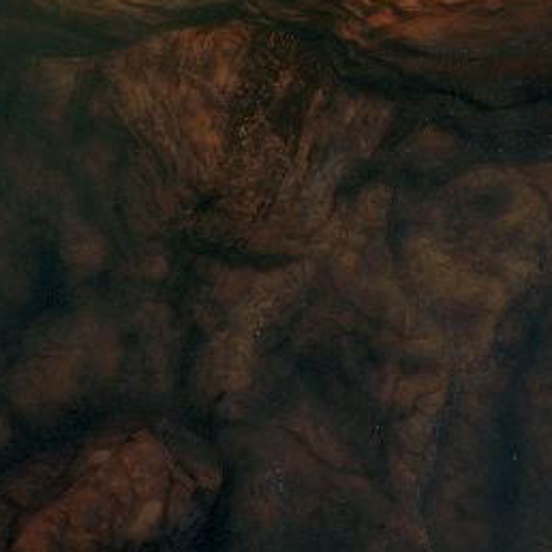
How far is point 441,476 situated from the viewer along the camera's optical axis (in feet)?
28.4

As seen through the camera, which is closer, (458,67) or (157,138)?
(458,67)

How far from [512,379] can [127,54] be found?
20.6 feet

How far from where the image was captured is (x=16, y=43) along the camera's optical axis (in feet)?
21.1

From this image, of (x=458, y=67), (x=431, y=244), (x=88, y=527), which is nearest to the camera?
(x=88, y=527)

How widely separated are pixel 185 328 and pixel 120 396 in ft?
3.38

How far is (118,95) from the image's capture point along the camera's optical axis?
675 cm

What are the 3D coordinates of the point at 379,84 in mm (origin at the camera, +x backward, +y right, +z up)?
(-6272, 875, 1696)

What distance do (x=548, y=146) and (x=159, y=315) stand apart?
4234 mm

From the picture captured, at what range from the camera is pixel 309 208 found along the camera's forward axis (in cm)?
675

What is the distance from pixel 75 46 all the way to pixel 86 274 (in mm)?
2496

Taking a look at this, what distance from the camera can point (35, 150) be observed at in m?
7.22

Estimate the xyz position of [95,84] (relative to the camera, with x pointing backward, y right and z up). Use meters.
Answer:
(-6.88, -1.89, 1.96)

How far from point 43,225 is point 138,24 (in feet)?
9.18

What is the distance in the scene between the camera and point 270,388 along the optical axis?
7.65 metres

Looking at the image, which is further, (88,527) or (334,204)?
(334,204)

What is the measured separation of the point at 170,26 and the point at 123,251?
99.3 inches

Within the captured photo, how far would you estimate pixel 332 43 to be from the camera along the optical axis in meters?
5.98

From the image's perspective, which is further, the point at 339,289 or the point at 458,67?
the point at 339,289

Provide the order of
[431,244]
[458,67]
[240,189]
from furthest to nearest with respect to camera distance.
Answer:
[431,244] → [240,189] → [458,67]

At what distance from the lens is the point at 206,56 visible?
20.3 ft

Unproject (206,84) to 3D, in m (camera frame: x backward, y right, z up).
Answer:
(-6.31, -0.68, 1.76)

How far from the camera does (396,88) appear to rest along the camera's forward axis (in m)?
6.31
